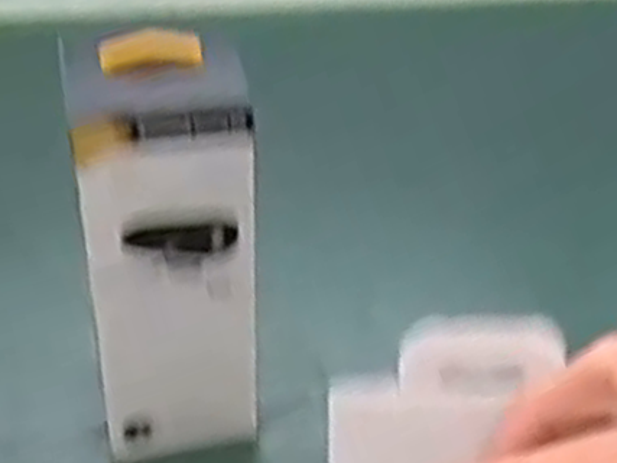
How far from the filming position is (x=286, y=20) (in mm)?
924

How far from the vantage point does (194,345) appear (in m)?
0.552

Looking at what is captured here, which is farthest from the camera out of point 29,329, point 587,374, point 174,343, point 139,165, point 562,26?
point 562,26

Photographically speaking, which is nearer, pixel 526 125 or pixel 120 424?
pixel 120 424

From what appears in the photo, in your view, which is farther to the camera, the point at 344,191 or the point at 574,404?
the point at 344,191

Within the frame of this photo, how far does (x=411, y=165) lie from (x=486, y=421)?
69.8cm

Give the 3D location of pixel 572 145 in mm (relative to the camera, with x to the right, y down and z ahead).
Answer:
(215, -70, 927)

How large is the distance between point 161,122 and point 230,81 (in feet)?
0.130

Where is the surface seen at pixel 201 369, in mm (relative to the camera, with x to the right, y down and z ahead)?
(-52, 67, 564)

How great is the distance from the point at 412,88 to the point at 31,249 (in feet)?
1.240

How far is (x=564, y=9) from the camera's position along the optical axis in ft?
2.908

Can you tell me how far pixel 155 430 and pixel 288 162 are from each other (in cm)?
41.8

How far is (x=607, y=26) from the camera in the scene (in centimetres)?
88.3

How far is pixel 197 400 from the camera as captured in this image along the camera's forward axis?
1.888 ft

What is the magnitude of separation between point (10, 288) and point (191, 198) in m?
0.213

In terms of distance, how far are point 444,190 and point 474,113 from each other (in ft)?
0.236

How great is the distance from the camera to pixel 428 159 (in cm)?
95.9

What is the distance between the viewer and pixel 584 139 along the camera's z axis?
0.922 metres

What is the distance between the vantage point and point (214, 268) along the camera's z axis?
0.526 meters

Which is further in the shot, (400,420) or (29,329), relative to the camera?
(29,329)

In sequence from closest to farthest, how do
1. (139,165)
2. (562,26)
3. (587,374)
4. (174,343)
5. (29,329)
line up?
(587,374) < (139,165) < (174,343) < (29,329) < (562,26)

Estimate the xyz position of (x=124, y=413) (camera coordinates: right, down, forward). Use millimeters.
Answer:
(-90, 89, 576)

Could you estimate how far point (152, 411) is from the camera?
0.575 meters
